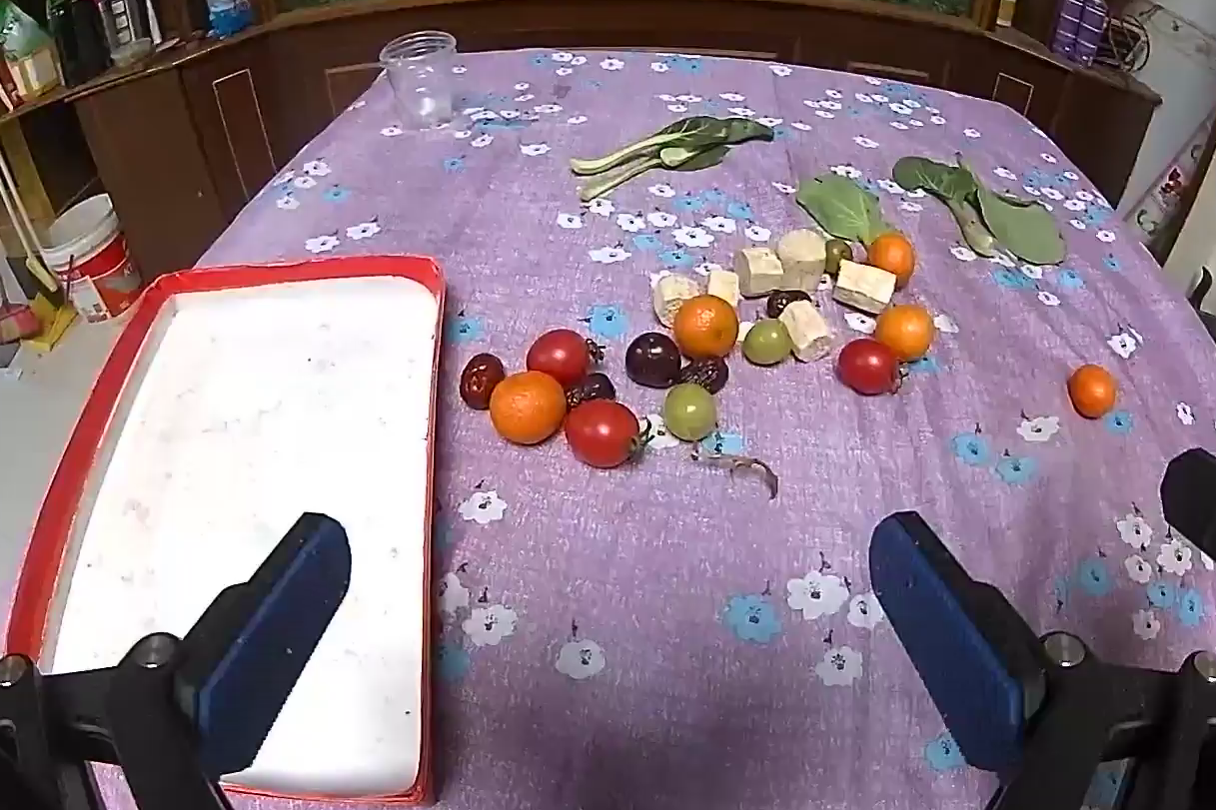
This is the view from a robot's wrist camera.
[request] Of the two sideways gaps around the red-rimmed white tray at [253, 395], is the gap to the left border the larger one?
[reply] No
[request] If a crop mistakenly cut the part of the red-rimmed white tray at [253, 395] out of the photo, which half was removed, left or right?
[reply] Left
